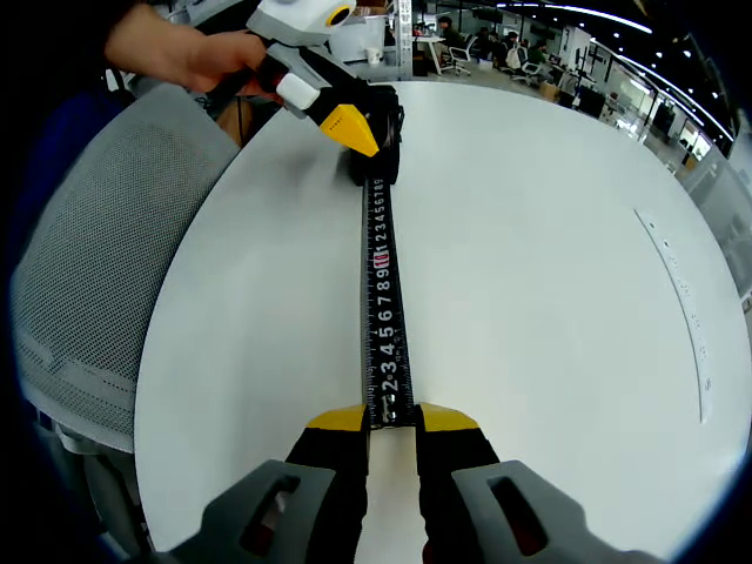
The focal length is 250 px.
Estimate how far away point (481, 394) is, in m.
0.13
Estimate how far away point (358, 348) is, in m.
0.15
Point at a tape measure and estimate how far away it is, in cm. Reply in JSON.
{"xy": [390, 402], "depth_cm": 11.5}
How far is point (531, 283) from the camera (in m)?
0.16
